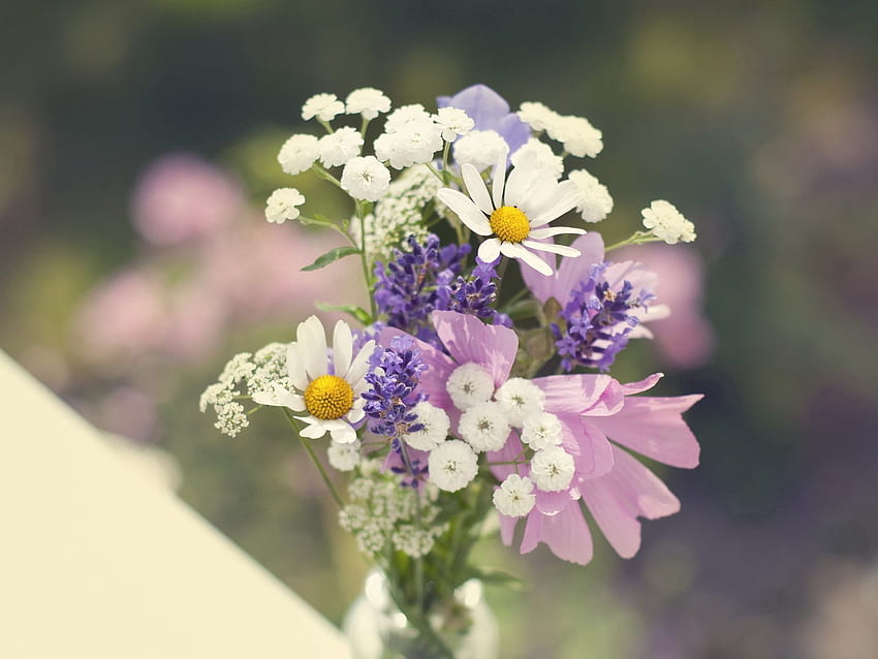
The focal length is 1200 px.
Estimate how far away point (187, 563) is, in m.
0.471
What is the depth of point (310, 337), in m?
0.304
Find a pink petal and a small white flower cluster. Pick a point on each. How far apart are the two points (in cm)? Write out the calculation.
Pink petal: at (627, 502), depth ≈ 33.4 cm
Small white flower cluster: at (494, 435), depth ≈ 29.6 cm
Offset across the image ≈ 4.5 cm
Depth offset = 33.4 − 29.6 = 3.8 cm
Straight-line distance = √(offset across the image² + depth offset²) = √(4.5² + 3.8²) = 5.9 cm
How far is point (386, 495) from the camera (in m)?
0.341
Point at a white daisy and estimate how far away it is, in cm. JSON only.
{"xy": [514, 212], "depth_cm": 30.8}
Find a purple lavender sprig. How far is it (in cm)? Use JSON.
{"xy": [597, 321], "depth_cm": 30.9}
